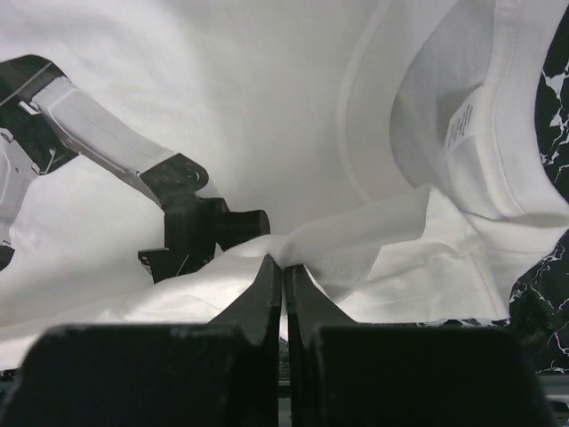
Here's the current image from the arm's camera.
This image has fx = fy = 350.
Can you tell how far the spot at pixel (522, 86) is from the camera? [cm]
16.4
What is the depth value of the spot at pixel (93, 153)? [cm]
20.4
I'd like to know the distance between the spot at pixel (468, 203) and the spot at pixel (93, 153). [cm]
22.1
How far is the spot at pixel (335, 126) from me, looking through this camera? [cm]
18.4
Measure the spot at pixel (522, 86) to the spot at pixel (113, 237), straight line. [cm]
25.9
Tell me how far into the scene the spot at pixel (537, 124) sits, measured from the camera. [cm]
17.5
